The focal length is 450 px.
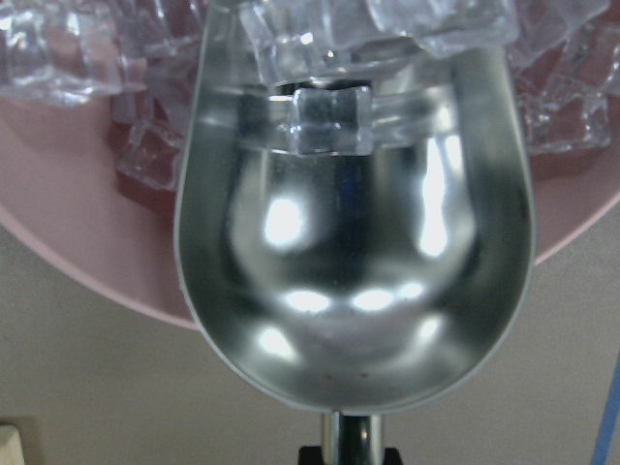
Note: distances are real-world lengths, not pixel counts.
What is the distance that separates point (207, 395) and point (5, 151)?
16.6cm

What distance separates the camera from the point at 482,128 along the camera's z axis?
0.13 meters

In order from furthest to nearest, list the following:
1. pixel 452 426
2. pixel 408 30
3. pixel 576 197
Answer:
pixel 452 426 > pixel 576 197 > pixel 408 30

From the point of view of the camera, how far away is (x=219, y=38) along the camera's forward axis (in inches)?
4.79

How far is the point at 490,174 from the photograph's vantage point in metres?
0.13

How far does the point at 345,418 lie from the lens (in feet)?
0.38

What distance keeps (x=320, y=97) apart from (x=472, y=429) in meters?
0.23

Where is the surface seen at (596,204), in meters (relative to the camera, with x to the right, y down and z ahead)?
(0.100, -0.009, 0.157)

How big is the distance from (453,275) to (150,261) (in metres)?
0.10

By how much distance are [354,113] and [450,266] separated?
52 millimetres

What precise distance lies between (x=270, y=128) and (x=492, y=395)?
21.7 cm

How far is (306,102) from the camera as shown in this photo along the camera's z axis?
0.402 feet

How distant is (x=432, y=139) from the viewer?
0.421 feet

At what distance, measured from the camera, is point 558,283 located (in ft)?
0.80

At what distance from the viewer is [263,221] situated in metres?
0.13

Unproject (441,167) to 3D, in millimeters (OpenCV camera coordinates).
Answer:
(37, -18, 129)

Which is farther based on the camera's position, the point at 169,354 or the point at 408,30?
the point at 169,354

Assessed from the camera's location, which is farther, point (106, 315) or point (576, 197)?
point (106, 315)

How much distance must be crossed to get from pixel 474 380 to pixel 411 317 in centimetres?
15.4

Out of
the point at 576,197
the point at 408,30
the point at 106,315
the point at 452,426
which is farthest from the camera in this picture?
the point at 452,426

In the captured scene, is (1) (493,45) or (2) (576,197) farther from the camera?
(2) (576,197)

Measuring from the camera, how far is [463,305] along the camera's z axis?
128 mm

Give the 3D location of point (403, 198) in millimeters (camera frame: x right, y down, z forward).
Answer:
(26, -9, 128)
